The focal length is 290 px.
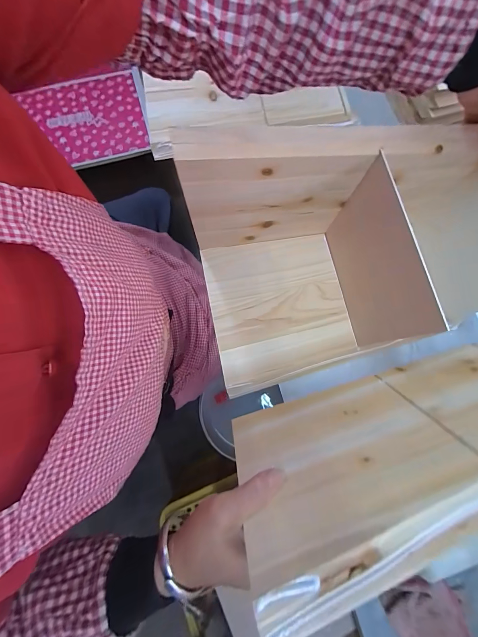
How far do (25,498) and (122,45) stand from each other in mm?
270

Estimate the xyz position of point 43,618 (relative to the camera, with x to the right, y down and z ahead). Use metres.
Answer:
(-0.151, 0.236, 0.278)

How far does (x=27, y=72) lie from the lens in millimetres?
166

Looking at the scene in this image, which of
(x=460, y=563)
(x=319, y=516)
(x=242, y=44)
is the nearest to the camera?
(x=242, y=44)

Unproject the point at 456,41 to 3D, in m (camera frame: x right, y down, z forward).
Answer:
(0.157, -0.201, 0.174)

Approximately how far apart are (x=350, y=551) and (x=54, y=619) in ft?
0.799

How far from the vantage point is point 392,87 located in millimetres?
214

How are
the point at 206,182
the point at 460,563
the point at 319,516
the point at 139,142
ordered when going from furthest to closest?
the point at 139,142 > the point at 460,563 > the point at 206,182 > the point at 319,516

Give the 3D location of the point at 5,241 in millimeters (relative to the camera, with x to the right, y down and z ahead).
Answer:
(-127, -45, 173)

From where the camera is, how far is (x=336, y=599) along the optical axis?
0.196 meters

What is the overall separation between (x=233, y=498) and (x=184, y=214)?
1.218 m

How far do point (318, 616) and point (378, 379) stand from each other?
0.251 m

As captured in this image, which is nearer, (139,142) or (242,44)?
(242,44)

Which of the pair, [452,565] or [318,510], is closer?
[318,510]

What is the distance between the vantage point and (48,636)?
27.8cm

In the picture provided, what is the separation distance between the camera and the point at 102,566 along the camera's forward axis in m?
0.285

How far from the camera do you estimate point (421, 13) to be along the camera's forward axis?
0.543 ft

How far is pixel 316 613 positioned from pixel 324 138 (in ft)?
1.175

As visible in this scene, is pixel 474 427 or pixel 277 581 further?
pixel 474 427

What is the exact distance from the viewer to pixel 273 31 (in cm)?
17.1

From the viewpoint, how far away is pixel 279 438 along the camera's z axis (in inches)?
12.99

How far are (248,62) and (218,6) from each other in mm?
40

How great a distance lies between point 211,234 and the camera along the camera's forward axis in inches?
15.83
